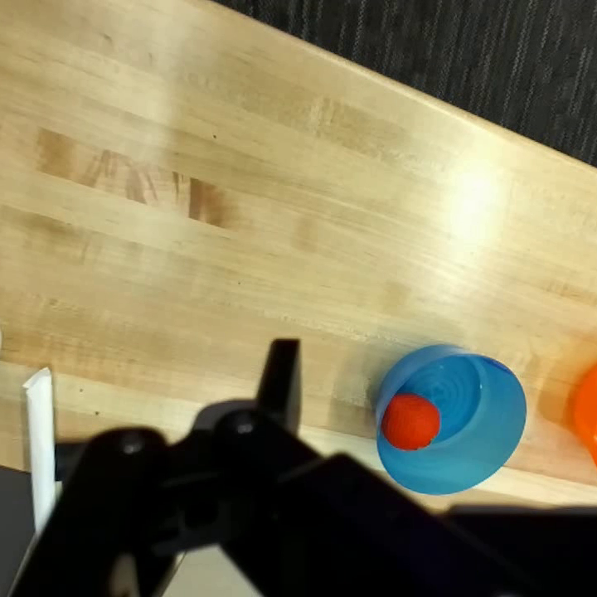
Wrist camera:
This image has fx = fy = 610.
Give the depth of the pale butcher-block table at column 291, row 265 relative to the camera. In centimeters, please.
43 centimeters.
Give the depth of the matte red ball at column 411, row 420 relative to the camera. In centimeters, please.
45 centimeters.
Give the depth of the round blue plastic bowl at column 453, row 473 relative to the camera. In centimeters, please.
49 centimeters.
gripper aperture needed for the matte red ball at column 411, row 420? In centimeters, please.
4 centimeters.
